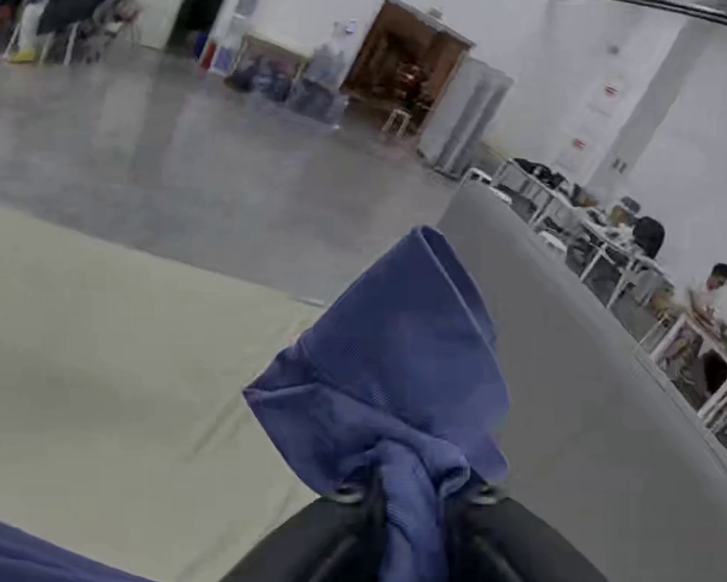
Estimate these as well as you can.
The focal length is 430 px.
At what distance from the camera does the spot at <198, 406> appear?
Around 793 mm.
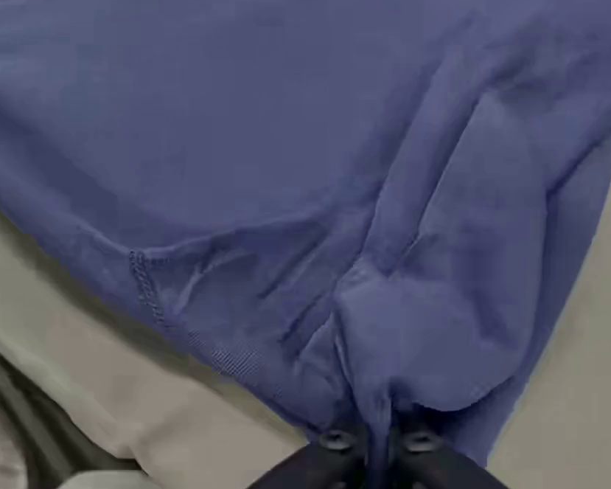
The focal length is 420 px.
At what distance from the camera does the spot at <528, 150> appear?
Around 118 mm.
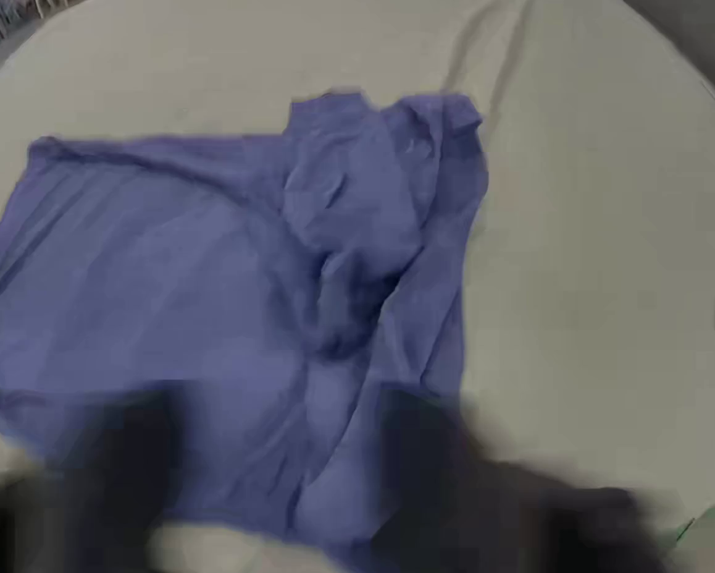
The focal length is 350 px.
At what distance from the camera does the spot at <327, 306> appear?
Around 220 mm.
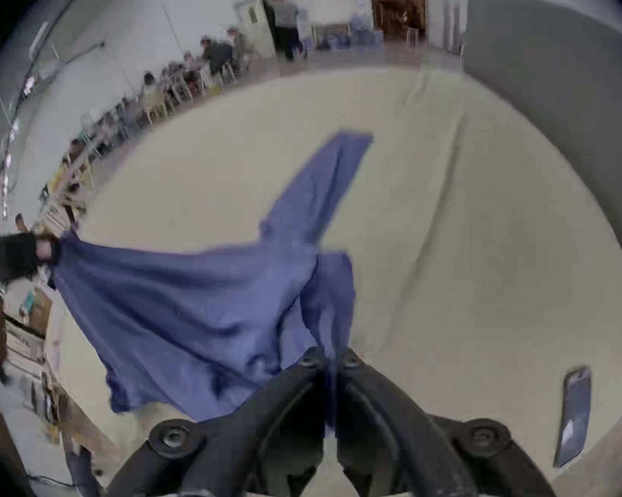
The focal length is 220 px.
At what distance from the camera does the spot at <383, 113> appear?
Around 510 mm.
